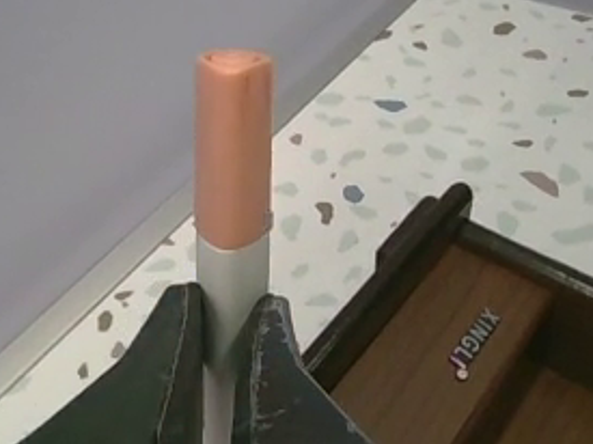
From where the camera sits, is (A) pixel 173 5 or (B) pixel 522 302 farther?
(A) pixel 173 5

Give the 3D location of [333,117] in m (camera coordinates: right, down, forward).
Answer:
(0.024, -0.071, 0.564)

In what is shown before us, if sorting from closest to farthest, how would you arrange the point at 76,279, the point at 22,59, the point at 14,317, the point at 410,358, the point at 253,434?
the point at 253,434
the point at 410,358
the point at 22,59
the point at 14,317
the point at 76,279

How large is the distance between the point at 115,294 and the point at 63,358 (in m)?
0.047

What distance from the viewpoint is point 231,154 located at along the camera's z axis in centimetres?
13.1

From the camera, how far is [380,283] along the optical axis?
27.5 cm

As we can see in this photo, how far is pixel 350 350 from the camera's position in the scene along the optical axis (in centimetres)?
26.3

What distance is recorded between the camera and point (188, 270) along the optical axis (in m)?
0.475

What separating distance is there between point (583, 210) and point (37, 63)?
312 millimetres

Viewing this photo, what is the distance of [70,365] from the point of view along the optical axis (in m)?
0.435

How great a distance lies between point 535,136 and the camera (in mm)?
536

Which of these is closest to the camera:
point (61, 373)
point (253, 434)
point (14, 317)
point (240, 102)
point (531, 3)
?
point (253, 434)

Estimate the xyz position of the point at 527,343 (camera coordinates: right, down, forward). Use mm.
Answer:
(73, 39, 272)

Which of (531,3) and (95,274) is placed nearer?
(95,274)

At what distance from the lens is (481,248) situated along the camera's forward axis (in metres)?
0.292

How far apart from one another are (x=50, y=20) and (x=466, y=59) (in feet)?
1.015

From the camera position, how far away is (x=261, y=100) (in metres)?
0.128

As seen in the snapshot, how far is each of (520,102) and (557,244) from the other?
0.425 feet

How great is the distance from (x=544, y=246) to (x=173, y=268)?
207mm

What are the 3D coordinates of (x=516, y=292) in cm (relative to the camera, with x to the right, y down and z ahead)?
(7.3, 2.3, 28.2)

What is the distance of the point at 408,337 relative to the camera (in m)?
0.272

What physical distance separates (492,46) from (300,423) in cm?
55.7

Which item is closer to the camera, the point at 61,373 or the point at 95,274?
the point at 61,373
